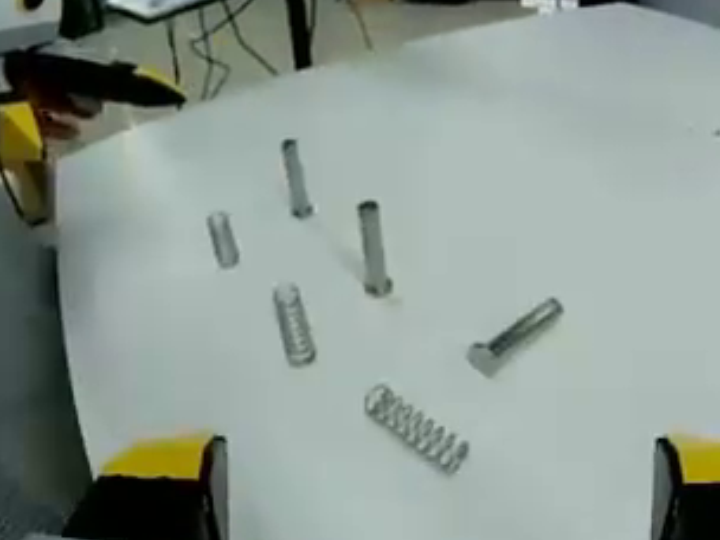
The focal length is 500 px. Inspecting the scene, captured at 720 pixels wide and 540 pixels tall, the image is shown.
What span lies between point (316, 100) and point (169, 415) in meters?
0.435

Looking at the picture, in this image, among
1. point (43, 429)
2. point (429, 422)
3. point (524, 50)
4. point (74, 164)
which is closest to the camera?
point (429, 422)

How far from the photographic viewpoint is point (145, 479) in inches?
3.28

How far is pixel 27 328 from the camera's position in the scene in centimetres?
30.0

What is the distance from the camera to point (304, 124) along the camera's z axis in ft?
1.698

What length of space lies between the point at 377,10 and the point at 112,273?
15.176ft

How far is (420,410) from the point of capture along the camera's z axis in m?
0.229

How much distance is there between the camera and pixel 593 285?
0.276m

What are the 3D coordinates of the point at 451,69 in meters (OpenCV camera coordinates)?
(0.116, -0.263, 0.615)

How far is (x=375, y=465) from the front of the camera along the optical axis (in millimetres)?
209

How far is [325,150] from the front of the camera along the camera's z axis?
0.460 m

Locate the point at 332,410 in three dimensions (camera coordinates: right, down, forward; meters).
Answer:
(-0.014, 0.068, 0.236)

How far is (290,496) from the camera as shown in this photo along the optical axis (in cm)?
20.2

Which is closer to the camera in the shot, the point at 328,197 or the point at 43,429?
the point at 43,429

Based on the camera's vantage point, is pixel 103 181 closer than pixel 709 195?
No

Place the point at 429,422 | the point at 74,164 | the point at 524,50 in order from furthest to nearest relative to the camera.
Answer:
the point at 524,50 > the point at 74,164 > the point at 429,422

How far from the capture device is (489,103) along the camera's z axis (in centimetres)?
51.4

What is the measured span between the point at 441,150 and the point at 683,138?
248mm

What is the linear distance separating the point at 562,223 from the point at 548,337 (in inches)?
4.36

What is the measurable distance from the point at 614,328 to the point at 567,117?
30.1 cm

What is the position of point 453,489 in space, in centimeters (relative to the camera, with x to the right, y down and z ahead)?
(3.7, 9.3, 19.4)

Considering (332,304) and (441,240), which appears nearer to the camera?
(332,304)

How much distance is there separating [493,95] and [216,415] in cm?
45.2
